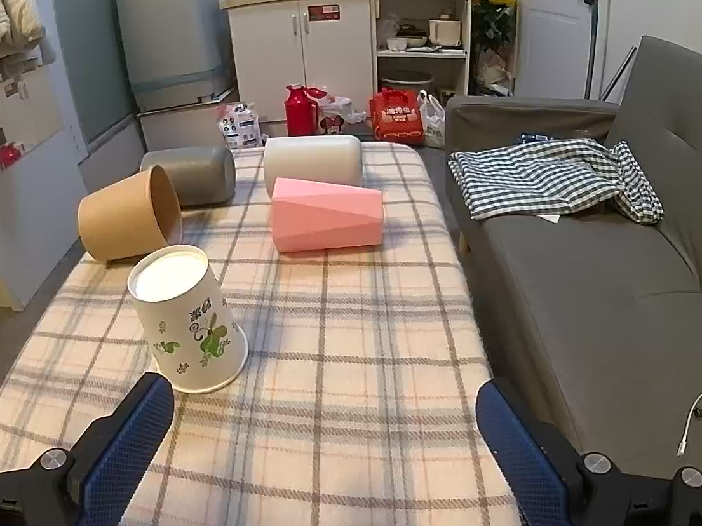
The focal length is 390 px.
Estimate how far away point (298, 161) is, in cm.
39.7
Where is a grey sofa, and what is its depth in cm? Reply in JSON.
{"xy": [643, 286], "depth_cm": 55.8}
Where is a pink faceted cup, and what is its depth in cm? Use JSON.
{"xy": [327, 213], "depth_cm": 33.2}
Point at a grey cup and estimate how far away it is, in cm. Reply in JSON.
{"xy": [192, 173], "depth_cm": 41.0}
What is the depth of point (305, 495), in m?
0.193
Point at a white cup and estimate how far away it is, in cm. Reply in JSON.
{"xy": [314, 163], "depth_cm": 39.7}
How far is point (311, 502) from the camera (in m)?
0.190
